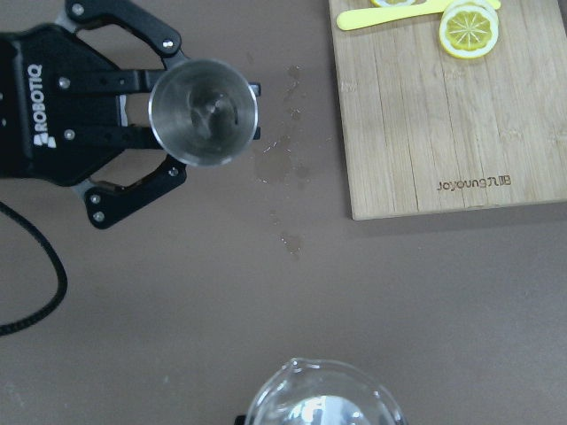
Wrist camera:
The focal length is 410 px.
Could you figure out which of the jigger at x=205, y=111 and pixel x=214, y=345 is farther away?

pixel x=214, y=345

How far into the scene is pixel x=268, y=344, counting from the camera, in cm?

~41.3cm

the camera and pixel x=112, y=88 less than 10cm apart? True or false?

false

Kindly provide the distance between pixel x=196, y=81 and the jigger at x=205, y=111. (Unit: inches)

~0.6in

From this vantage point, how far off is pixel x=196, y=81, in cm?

~19.0cm

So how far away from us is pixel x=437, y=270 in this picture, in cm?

~40.8cm

